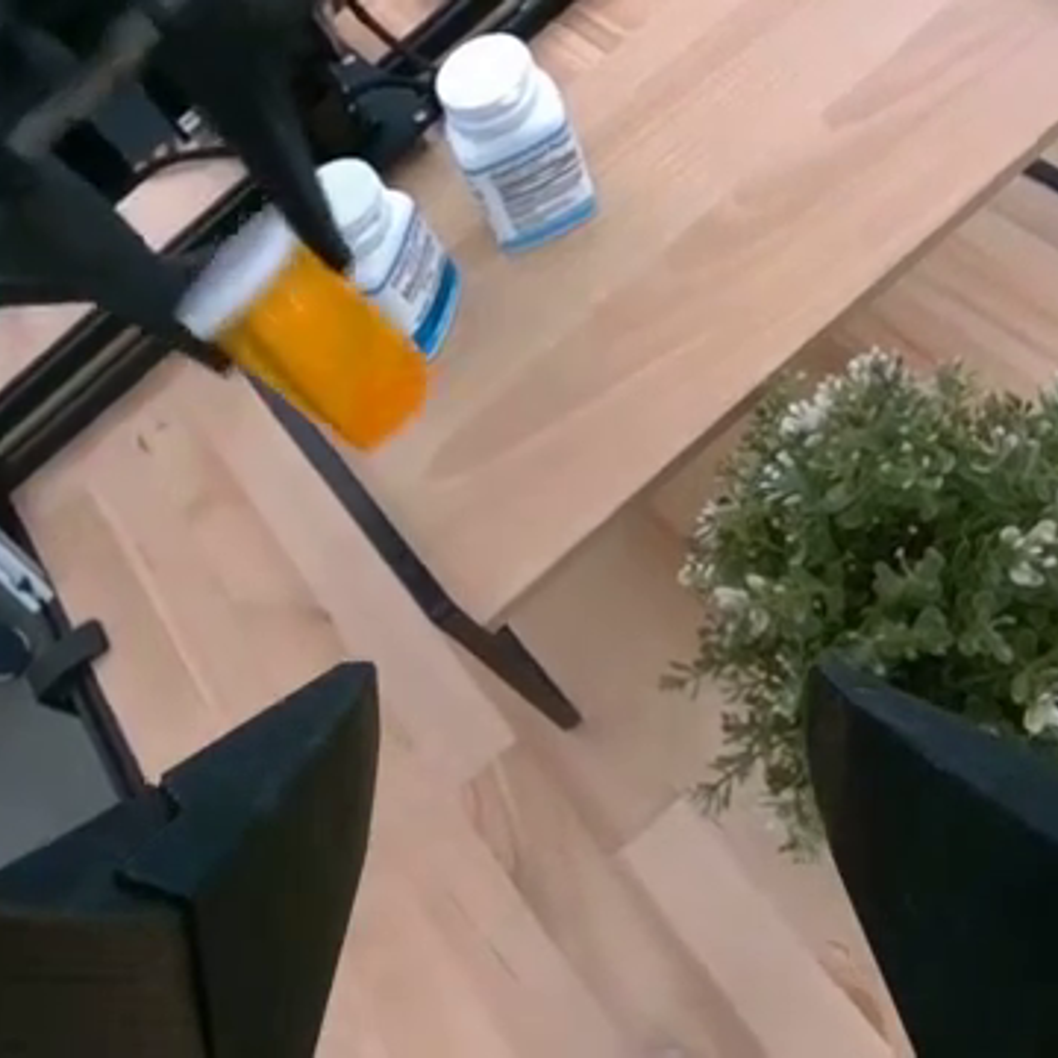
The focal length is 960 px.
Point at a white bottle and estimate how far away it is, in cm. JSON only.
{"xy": [504, 107], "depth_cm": 38.2}
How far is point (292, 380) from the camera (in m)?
0.291
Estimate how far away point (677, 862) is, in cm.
45.6
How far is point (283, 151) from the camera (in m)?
0.267
